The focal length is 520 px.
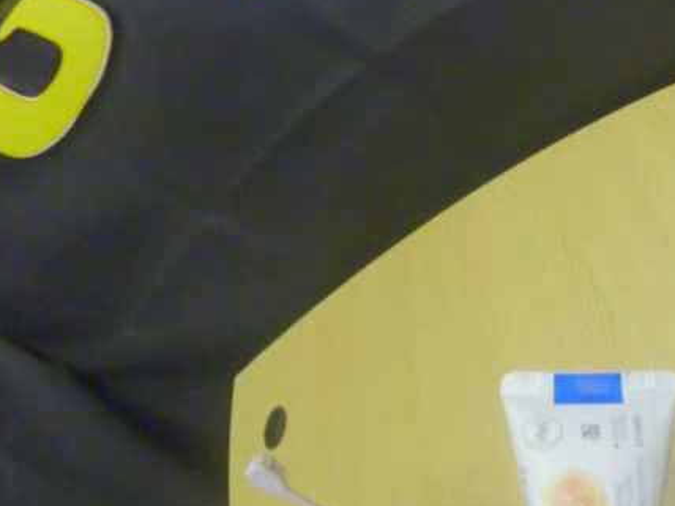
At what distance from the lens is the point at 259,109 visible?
550mm

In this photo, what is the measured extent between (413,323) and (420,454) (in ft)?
0.44

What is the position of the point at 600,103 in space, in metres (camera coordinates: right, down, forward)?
(0.240, -0.191, 0.477)

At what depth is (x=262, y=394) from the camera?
0.62 m

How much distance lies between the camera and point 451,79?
0.50 m

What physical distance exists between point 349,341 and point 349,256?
18.9cm

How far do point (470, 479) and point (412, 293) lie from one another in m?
0.21

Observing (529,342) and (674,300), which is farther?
(529,342)

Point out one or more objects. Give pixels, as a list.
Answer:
- white toothpaste tube (590, 484)

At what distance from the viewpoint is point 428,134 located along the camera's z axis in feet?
1.79

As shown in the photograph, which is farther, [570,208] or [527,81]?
[527,81]

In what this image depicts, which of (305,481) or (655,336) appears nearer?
(655,336)

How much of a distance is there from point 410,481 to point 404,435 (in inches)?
1.66

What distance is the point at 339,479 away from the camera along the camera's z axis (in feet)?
1.33

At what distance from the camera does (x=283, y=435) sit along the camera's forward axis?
0.53 m

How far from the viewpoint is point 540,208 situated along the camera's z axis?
412 mm

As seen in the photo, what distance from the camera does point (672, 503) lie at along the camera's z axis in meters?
0.18

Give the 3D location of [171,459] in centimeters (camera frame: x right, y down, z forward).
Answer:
(-39.4, 43.5, 101.2)
